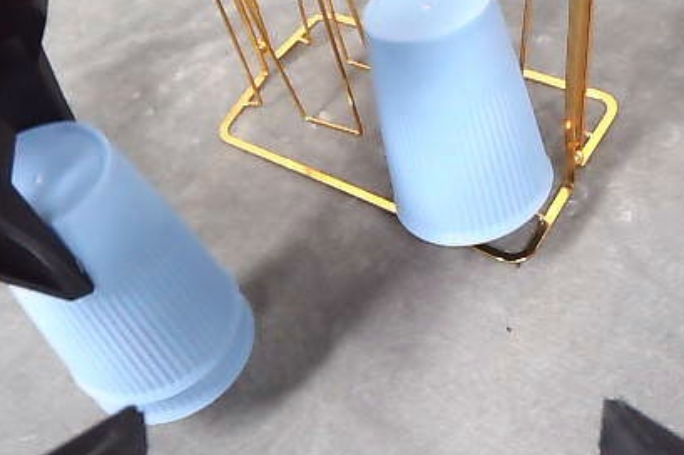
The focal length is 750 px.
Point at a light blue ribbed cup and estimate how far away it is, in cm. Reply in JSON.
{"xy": [156, 342], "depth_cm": 30.4}
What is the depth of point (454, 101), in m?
0.312
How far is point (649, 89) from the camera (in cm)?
45.1
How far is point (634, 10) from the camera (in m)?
0.488
